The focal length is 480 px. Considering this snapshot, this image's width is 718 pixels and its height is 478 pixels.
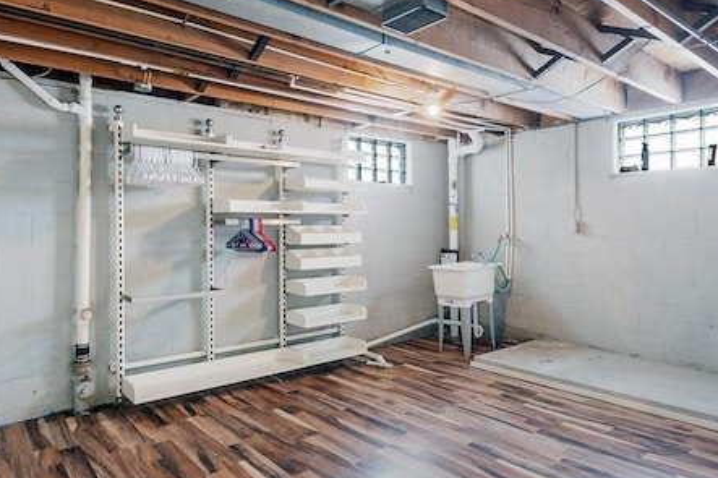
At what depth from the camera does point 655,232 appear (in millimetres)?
3903

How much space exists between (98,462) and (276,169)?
2463 mm

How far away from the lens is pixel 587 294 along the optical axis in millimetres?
4363

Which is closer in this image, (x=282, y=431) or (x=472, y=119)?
(x=282, y=431)

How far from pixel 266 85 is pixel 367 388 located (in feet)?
7.72

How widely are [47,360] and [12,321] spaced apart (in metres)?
0.33

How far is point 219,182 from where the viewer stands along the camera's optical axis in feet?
12.6

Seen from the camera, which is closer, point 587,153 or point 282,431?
point 282,431

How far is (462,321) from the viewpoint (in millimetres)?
4416

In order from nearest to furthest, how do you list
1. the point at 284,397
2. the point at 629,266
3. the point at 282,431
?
the point at 282,431 → the point at 284,397 → the point at 629,266

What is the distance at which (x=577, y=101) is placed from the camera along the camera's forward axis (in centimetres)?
357

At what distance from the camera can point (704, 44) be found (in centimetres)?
262

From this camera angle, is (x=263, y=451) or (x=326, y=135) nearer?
(x=263, y=451)

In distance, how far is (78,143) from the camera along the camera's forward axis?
3.28 meters

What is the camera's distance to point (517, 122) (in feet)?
15.1

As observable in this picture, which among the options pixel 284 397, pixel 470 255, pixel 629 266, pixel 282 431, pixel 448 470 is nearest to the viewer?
pixel 448 470

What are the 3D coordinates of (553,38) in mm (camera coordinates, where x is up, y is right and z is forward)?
(1049, 1020, 2475)

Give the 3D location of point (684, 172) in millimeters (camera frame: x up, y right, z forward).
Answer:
(531, 2612, 3731)

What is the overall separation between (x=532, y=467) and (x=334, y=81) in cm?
262

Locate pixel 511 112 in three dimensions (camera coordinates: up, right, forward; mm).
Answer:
(1207, 1465, 4542)

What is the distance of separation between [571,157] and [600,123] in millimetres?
384

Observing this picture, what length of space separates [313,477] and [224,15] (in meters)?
2.27

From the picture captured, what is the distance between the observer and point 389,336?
4917 mm
